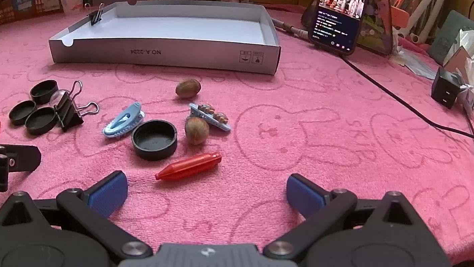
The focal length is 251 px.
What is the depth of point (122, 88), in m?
0.246
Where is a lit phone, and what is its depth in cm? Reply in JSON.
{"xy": [340, 3], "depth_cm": 32.7}
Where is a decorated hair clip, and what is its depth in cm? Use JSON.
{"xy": [210, 115], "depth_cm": 19.8}
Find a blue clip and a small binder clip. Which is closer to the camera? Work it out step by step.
Blue clip: at (124, 120), depth: about 19.2 cm
Small binder clip: at (95, 16), depth: about 38.2 cm
Compare the depths: 19.2 < 38.2
Closer to the camera: blue clip
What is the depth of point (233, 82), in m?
0.262
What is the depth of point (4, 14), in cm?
58.8
